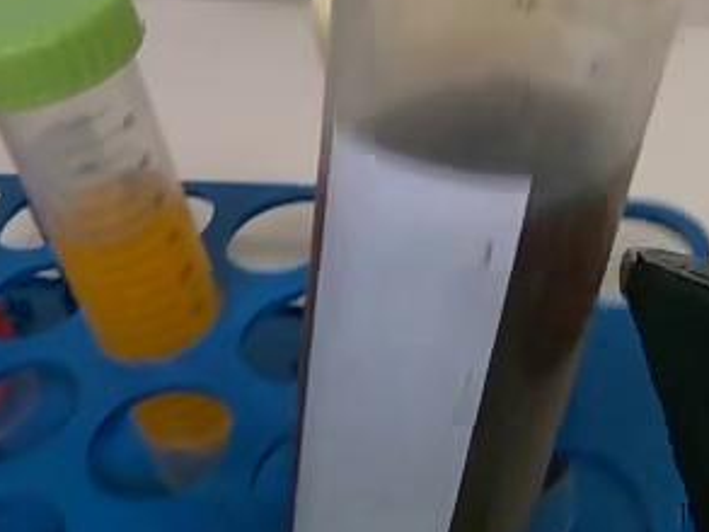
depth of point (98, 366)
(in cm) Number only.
19.2

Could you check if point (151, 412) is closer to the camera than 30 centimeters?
yep

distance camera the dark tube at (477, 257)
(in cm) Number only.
8.5

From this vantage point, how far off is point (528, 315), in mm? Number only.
89

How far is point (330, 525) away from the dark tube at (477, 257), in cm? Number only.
3.8

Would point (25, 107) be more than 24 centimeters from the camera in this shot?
nope

